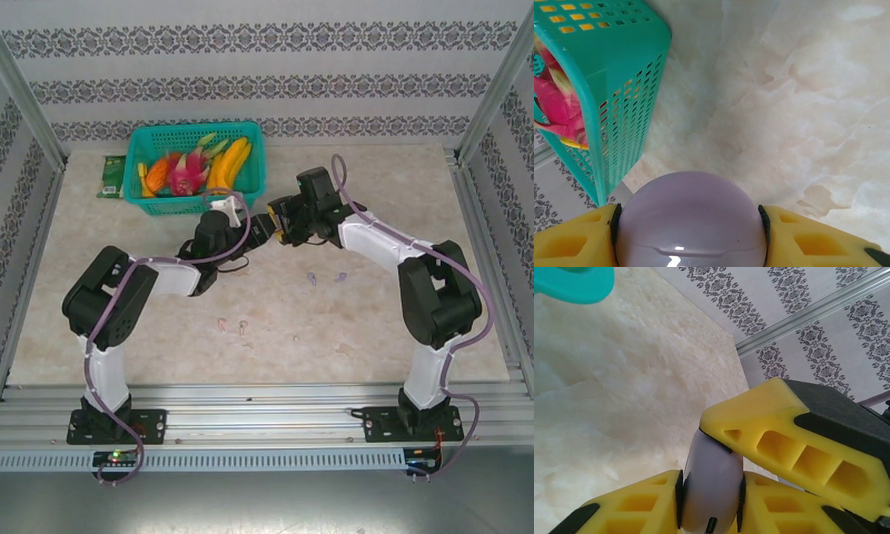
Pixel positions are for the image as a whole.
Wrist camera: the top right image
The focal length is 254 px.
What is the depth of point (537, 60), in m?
0.397
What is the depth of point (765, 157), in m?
0.222
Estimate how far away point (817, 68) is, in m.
0.148
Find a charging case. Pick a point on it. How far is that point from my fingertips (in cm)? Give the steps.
Where the fingertips would meet: pixel (691, 220), depth ≈ 9.3 cm
Charging case: pixel (691, 225), depth ≈ 7.1 cm
Ahead = object depth − fingertip depth = 7.1 − 9.3 = -2.2 cm
Right of the fingertips ≈ 0.0 cm
Down from the fingertips ≈ -0.7 cm
Total distance = √(ahead² + right² + down²) = √((-2.2)² + 0.0² + (-0.7)²) = 2.3 cm
